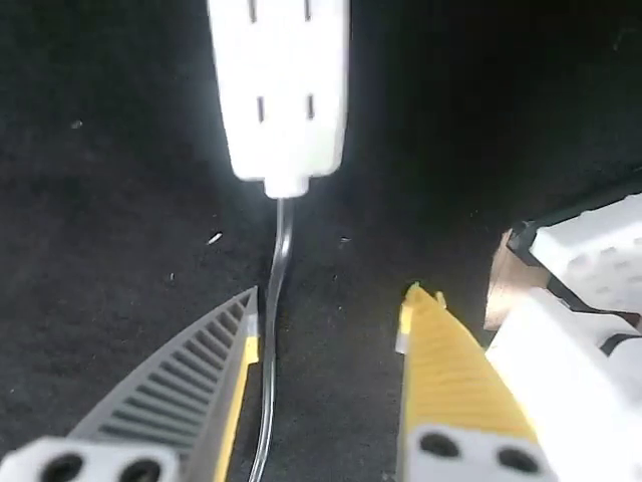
The distance between the camera and point (320, 216) comes out to 15.6 cm.
In camera coordinates, point (529, 34) has a depth of 13.5 cm.
From where the picture was taken, point (85, 151) is about 14.3 cm away.
In the comparison between point (281, 376) and point (22, 21), the closer to the camera is point (22, 21).
Point (421, 271) is at a depth of 16.8 cm.
